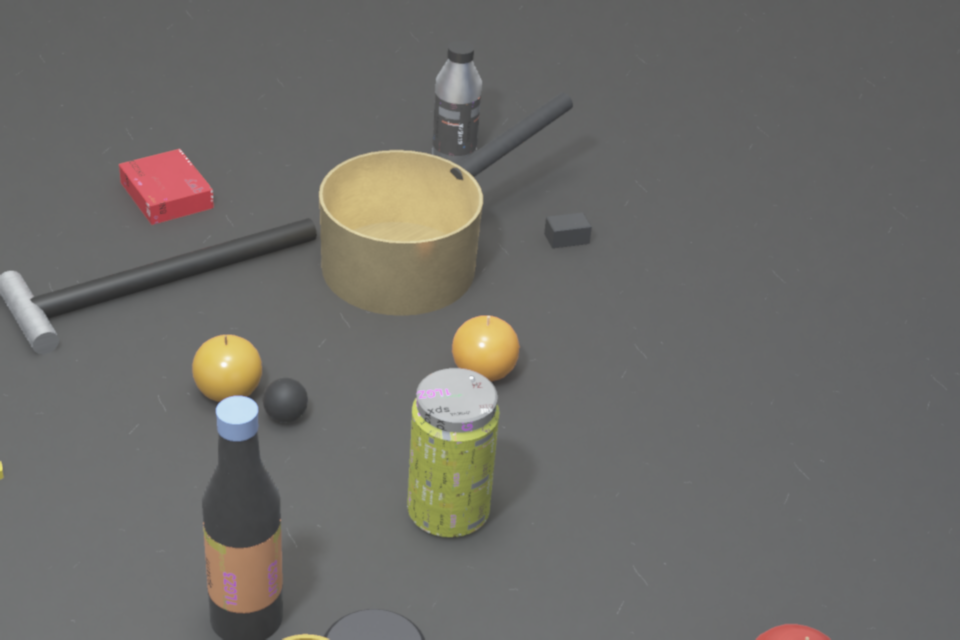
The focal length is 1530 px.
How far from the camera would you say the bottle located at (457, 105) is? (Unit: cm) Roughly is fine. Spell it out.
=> one hundred seventy-six centimetres
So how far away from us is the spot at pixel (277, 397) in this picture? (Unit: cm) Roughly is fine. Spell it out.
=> one hundred forty-two centimetres
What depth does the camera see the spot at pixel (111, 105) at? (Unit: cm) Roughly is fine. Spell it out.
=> one hundred eighty-six centimetres
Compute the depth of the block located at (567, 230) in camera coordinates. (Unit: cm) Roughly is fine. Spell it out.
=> one hundred sixty-eight centimetres
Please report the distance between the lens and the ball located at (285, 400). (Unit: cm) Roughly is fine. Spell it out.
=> one hundred forty-two centimetres
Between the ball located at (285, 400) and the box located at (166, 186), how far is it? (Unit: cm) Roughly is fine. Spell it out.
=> thirty-nine centimetres
